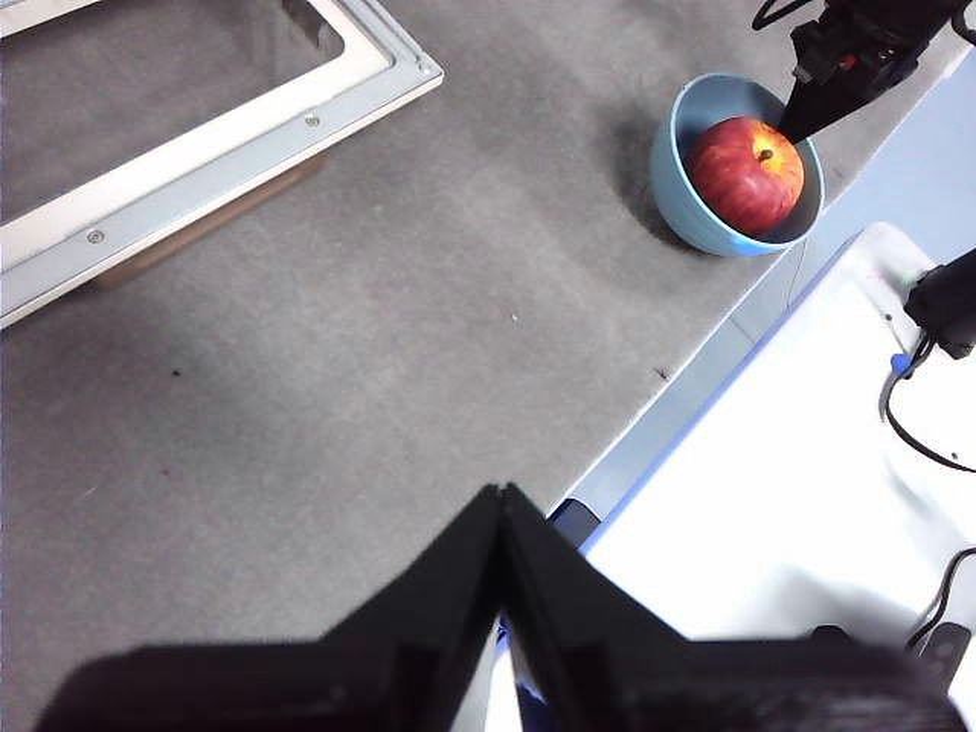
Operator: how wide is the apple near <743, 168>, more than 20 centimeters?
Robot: No.
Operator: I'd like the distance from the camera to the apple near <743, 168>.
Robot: 42.2 centimeters.
